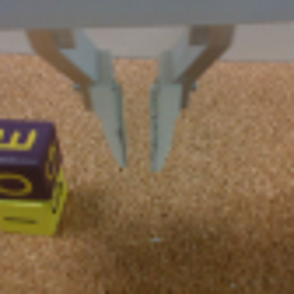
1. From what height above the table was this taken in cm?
21
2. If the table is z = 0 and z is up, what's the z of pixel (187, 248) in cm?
0
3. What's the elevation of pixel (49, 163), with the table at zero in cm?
6
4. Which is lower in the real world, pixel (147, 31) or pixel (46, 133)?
pixel (147, 31)
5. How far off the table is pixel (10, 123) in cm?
7
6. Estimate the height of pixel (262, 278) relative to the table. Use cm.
0
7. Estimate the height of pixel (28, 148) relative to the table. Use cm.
7
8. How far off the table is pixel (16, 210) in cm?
3
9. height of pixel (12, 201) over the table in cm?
3
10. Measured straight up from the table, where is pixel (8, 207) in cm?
3
